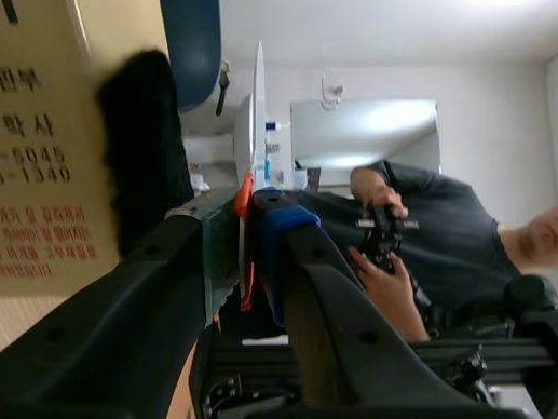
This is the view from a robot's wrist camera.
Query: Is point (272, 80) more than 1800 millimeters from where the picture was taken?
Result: yes
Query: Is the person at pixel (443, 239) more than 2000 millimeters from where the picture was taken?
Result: no
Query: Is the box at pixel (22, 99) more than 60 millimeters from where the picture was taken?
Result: yes
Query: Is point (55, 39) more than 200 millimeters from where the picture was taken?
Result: no
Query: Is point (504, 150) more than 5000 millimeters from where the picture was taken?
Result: no
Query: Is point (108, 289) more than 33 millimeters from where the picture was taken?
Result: yes
